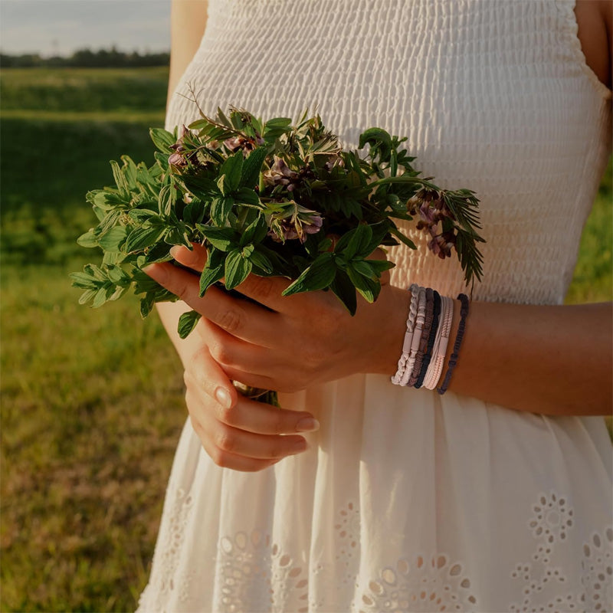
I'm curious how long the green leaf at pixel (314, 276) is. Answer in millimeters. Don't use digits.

Thirty-four millimetres.

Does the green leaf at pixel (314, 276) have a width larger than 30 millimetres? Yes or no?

No.

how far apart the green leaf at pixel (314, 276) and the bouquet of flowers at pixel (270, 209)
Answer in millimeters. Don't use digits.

Forty-five millimetres.

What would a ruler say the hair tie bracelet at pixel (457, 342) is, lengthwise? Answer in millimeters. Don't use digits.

Sixty-nine millimetres.

